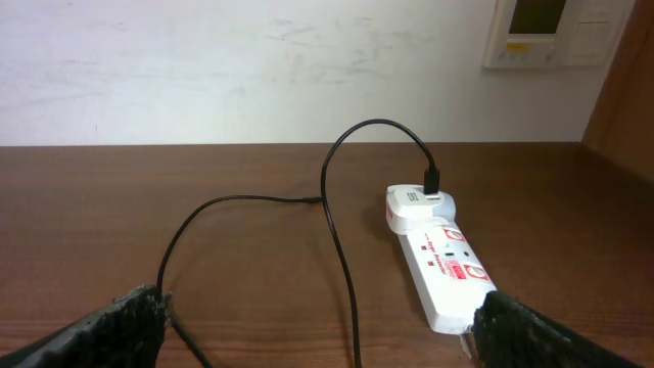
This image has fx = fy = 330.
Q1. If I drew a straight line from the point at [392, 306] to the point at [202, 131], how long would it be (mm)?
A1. Going straight from the point at [392, 306] to the point at [202, 131] covers 460 millimetres.

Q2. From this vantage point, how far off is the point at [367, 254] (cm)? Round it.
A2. The point at [367, 254] sits 36 centimetres from the camera.

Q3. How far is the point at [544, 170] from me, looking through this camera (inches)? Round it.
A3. The distance from the camera to the point at [544, 170] is 22 inches.

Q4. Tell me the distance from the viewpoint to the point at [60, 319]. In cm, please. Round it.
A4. The range from the camera to the point at [60, 319] is 28 centimetres.

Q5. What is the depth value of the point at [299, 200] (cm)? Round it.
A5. The camera sees the point at [299, 200] at a depth of 45 centimetres.

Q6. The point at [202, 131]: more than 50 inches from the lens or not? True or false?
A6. False

